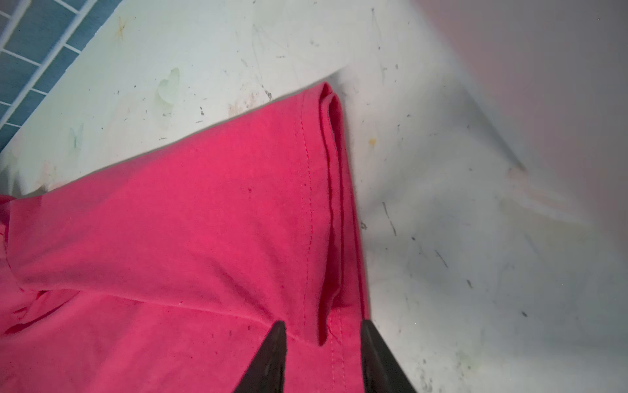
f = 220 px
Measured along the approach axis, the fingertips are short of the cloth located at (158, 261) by 3.6 inches.
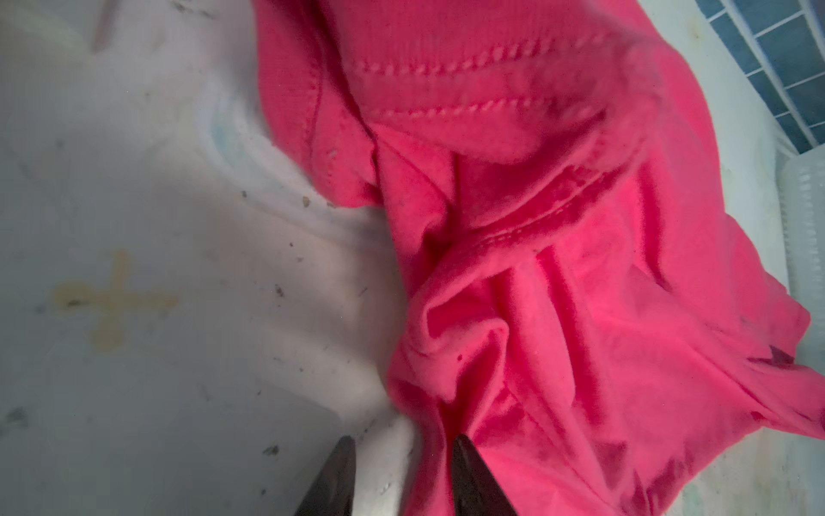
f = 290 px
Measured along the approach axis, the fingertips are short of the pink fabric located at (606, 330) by 2.6 inches.
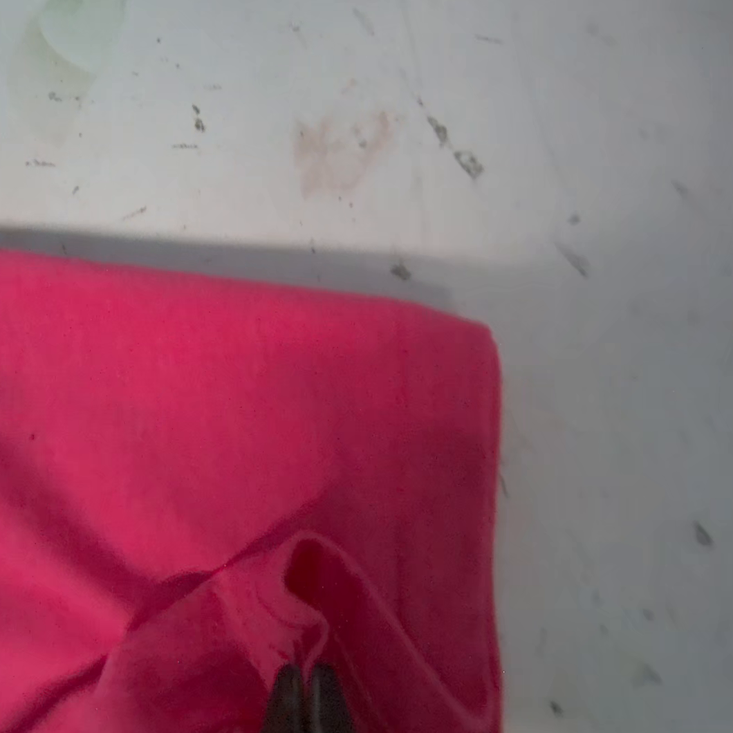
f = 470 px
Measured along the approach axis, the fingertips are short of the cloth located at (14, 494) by 1.7 inches.
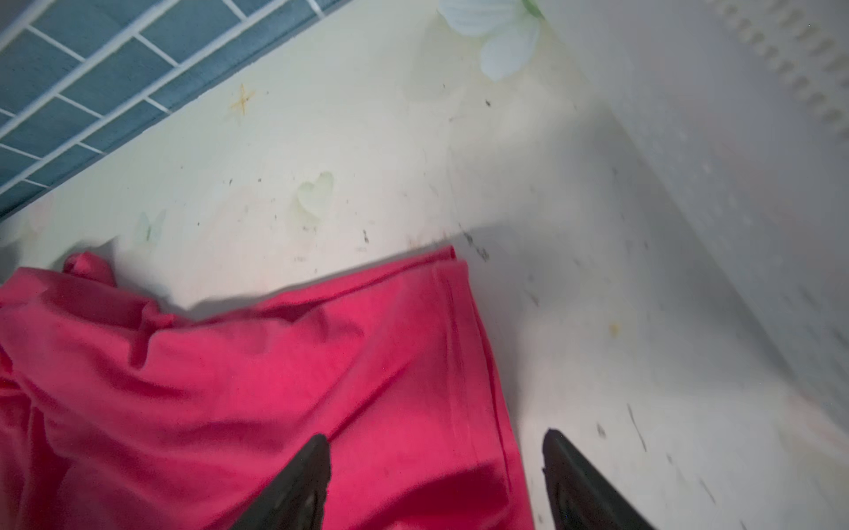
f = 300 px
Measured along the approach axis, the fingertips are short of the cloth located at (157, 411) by 3.4 inches.
